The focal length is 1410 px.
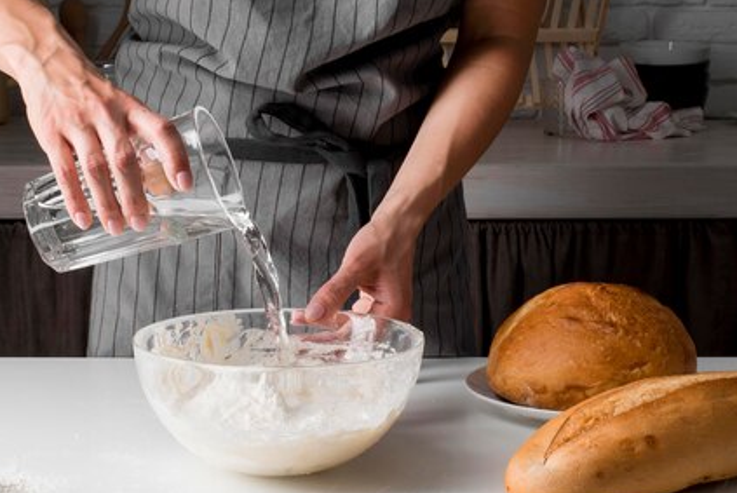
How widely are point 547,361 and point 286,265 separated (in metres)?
0.45

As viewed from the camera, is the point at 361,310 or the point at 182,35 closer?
the point at 361,310

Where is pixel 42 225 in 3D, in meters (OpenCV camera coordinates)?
(-0.23, -0.01, 0.99)

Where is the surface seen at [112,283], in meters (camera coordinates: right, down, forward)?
(-0.26, 0.04, 1.42)

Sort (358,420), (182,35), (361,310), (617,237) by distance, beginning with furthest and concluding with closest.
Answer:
(617,237)
(182,35)
(361,310)
(358,420)

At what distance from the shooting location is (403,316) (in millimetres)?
1137

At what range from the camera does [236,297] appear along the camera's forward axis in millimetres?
1388

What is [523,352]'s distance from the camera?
3.28 ft

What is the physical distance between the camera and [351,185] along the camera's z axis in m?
1.37

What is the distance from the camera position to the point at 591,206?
2153 mm

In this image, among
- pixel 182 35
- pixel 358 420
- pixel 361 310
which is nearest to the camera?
pixel 358 420

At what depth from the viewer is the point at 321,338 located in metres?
1.01

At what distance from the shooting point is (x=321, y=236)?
1.39 m

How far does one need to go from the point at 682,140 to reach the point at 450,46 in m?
0.45

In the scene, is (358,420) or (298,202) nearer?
(358,420)

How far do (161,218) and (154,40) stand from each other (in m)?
0.51

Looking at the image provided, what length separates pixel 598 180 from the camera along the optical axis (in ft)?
7.02

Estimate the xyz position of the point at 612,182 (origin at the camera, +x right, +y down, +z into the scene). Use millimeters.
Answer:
(369, -98, 2145)

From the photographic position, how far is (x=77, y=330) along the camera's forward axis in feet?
7.12

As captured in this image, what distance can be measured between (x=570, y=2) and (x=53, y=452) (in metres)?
2.02

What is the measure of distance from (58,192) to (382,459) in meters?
0.29

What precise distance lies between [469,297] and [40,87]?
66 centimetres

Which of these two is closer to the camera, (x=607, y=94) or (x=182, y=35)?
(x=182, y=35)
